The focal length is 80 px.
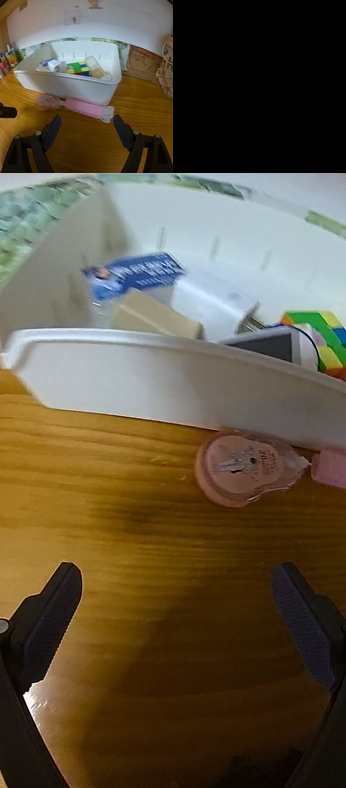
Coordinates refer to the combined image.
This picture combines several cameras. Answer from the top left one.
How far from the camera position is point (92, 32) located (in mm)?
270

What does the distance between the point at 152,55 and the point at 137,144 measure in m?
0.356

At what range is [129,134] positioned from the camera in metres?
0.064

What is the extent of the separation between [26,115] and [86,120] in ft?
0.522

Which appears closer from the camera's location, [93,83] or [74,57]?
[93,83]

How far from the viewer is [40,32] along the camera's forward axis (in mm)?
300

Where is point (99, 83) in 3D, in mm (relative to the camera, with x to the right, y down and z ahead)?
(18, -5, 121)

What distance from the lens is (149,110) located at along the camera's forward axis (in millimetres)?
165

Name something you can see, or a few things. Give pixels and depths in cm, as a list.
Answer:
- long pink clip (85,109): 15.3 cm
- cardboard sheet (142,62): 28.6 cm
- white charger (54,66): 22.0 cm
- colourful puzzle cube (78,68): 19.8 cm
- white bin (73,86): 14.7 cm
- round pink tape dispenser (46,102): 17.4 cm

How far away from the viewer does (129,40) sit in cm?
24.8

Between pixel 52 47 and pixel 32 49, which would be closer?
pixel 52 47

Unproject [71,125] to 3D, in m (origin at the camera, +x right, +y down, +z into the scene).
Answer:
(-0.030, 0.078, 0.151)

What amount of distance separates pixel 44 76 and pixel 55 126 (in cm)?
10.5

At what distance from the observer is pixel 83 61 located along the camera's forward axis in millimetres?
223

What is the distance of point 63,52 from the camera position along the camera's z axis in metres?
0.356

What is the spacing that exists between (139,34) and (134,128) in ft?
1.035

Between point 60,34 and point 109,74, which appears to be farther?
point 60,34

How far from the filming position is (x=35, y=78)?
164 mm
